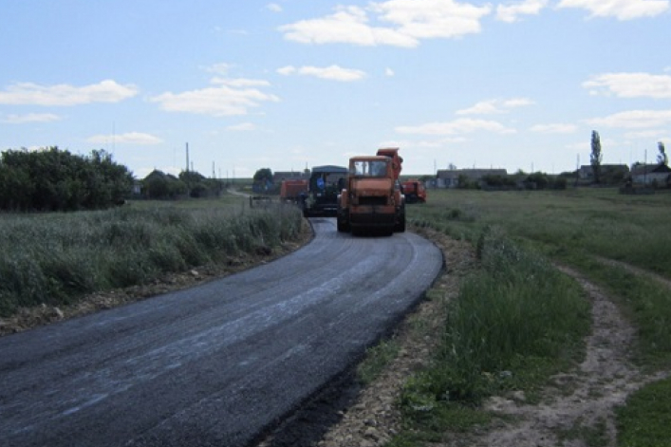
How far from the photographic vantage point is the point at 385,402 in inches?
282

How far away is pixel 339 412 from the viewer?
6.97 m

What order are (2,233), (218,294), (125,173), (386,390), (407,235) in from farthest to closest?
(125,173), (407,235), (2,233), (218,294), (386,390)

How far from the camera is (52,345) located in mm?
9332

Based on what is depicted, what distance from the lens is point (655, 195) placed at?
75.5 metres

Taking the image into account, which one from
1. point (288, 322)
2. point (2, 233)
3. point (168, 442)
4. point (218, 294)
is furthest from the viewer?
point (2, 233)

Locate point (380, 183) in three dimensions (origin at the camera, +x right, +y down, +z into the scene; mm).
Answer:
(1761, -1574, 29053)

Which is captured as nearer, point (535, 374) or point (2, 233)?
point (535, 374)

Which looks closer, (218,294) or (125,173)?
(218,294)

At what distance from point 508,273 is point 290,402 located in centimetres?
675

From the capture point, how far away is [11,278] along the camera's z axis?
1211 centimetres

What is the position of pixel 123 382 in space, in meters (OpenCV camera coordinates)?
(-2.22, 1.67, 7.66)

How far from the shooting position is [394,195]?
96.0 feet

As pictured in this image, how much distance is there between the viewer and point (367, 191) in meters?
28.6

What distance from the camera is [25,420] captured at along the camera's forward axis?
21.2 ft

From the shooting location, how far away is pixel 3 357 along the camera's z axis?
28.7 ft

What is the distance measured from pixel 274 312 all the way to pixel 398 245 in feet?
42.5

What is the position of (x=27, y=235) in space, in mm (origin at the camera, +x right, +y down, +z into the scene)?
(-7622, 305, 18037)

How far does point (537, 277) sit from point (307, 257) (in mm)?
8396

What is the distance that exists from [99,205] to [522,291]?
1670 inches

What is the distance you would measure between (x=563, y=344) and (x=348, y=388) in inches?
141

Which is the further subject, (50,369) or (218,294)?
(218,294)

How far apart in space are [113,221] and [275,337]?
13.5 metres
